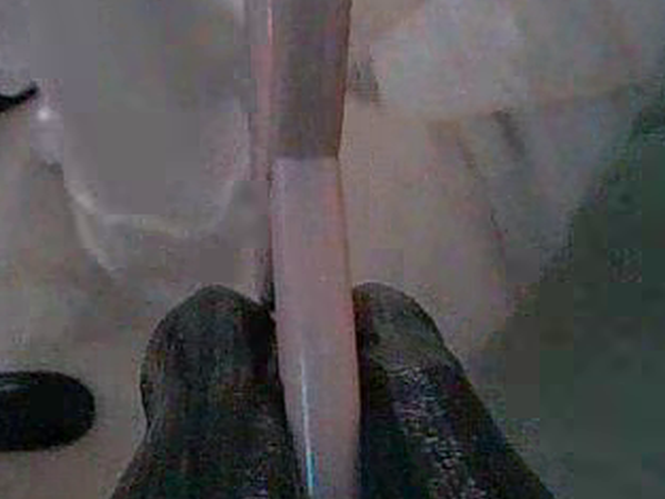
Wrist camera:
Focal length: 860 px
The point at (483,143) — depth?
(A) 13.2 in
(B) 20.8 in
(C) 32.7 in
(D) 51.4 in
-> (C)
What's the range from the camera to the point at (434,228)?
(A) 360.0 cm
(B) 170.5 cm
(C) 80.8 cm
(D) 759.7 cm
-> (C)
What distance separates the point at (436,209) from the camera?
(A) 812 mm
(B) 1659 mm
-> (A)
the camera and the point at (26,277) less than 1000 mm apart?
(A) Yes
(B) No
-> (A)
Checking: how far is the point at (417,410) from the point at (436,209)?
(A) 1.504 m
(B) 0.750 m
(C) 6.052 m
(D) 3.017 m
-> (B)
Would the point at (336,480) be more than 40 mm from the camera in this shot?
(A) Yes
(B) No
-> (A)
